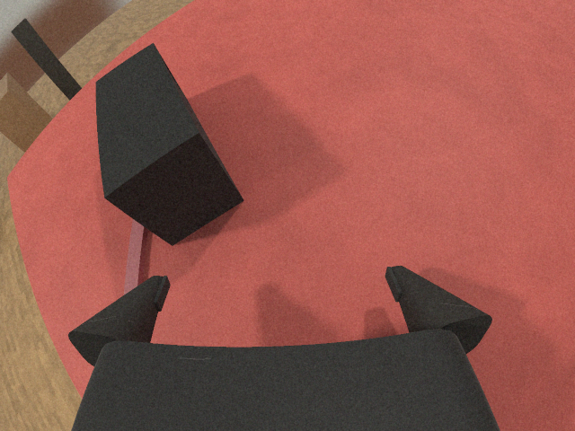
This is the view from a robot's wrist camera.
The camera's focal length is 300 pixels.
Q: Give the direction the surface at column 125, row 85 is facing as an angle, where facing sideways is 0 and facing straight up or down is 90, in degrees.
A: 90
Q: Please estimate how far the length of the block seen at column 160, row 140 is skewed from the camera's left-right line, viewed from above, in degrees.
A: 60
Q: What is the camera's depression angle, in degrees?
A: 62
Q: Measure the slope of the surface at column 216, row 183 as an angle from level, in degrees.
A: 90
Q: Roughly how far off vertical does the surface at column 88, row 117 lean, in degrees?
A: 90
